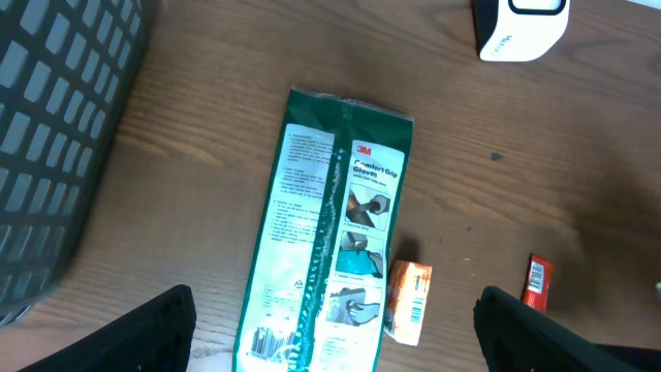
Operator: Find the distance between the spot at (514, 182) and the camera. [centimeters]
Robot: 40.9 cm
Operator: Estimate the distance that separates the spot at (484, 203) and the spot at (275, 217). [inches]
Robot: 9.8 in
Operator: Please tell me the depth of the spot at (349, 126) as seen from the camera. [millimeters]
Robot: 348 mm
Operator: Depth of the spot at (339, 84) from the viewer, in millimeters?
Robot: 399 mm
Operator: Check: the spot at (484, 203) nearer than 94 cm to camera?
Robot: yes
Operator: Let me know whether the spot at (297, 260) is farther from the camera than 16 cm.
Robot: yes
